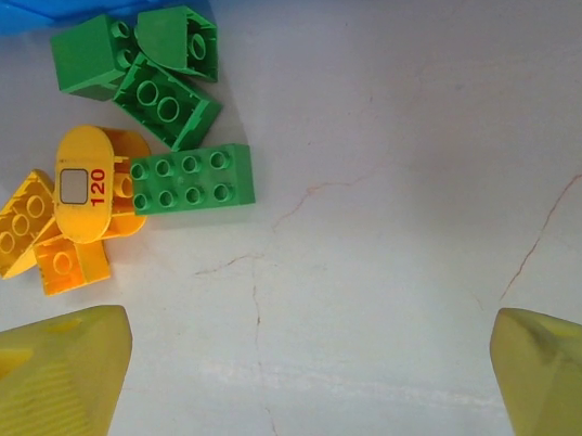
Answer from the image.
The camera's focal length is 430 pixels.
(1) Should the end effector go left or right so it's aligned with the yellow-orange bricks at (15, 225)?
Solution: Left
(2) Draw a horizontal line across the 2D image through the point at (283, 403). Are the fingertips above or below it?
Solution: Above
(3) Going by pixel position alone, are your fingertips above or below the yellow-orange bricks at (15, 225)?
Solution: Below
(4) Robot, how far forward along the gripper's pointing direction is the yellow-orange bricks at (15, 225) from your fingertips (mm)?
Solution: About 142 millimetres
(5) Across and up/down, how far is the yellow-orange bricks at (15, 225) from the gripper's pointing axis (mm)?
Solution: Left by 176 millimetres, down by 68 millimetres
